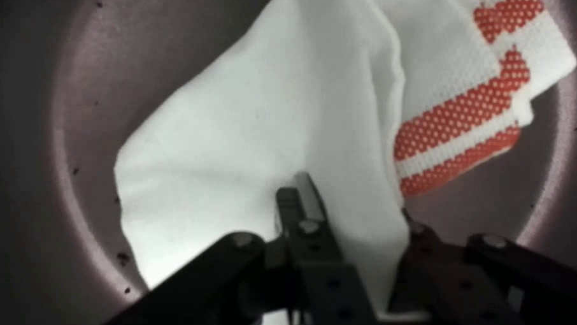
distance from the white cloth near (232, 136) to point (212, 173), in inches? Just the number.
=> 0.7
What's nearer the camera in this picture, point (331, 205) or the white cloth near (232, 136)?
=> point (331, 205)
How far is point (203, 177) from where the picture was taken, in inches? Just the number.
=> 7.2
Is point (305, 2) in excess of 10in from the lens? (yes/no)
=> no
